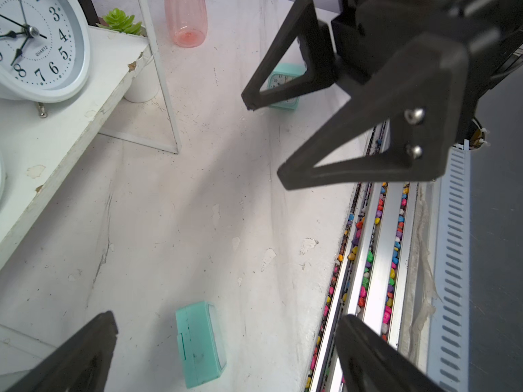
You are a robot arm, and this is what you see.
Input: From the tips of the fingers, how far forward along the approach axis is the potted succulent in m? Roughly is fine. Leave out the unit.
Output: 0.35
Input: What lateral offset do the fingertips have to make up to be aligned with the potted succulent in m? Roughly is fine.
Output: left by 0.17
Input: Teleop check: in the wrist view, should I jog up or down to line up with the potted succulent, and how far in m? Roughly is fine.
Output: up by 0.16
